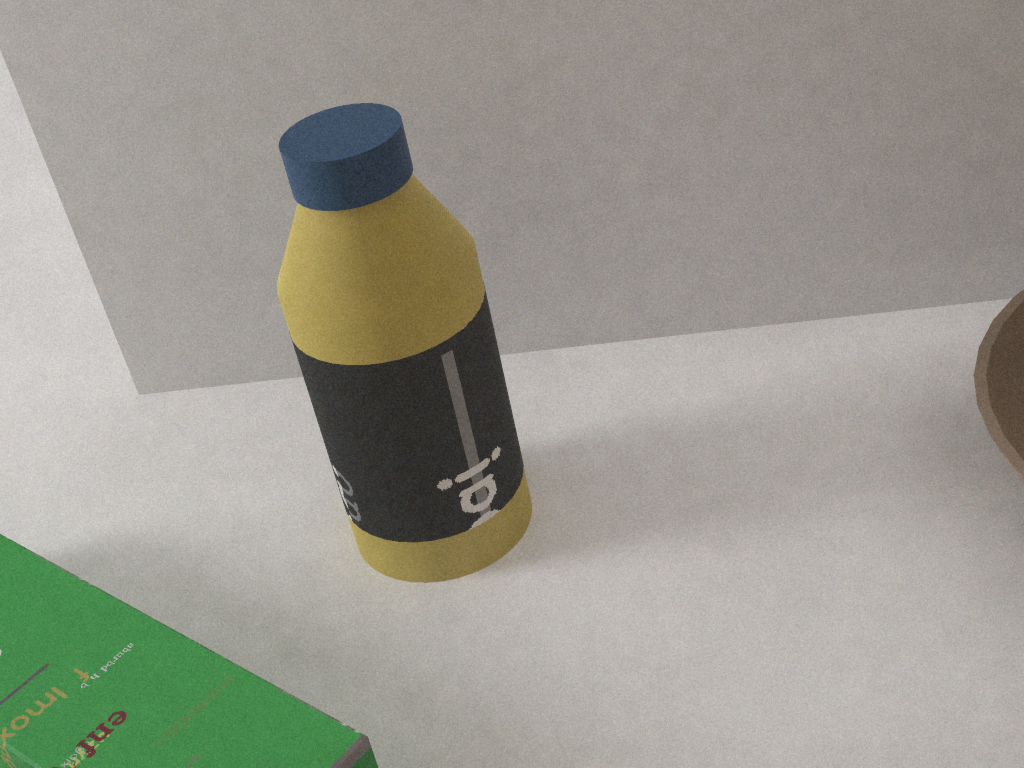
Set the gripper width for the bottle: how wide is it? Tell me briefly.

Approximately 50 mm.

What would the bottle measure tip to tip? Tell me briefly.

Probably 129 mm.

What's the depth to the bottle? Tell me briefly.

I'd estimate 355 mm.

